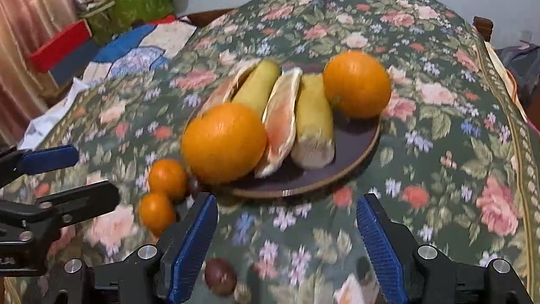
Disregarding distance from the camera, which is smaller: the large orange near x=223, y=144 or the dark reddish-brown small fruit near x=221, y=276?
dark reddish-brown small fruit
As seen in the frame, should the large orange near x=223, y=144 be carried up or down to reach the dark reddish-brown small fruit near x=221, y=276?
down
